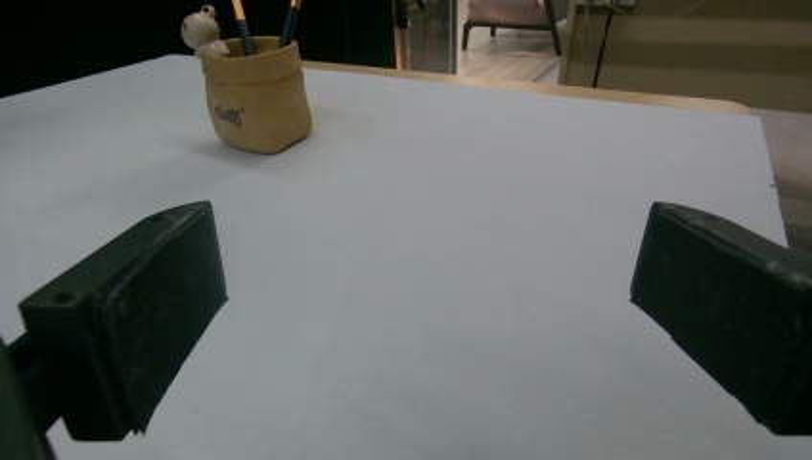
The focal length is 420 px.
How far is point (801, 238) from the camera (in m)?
1.284
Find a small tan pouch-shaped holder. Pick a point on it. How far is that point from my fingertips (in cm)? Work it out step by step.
Where the fingertips would meet: pixel (437, 253), depth ≈ 11.2 cm
Small tan pouch-shaped holder: pixel (255, 83), depth ≈ 30.5 cm
Forward = object depth - fingertip depth = 30.5 - 11.2 = 19.3 cm
Right of the fingertips ≈ -11.8 cm
Down from the fingertips ≈ -11.4 cm
Straight-line distance = √(forward² + right² + down²) = √(19.3² + (-11.8)² + (-11.4)²) = 25.3 cm
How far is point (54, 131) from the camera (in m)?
0.420
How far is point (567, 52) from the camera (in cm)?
145.0
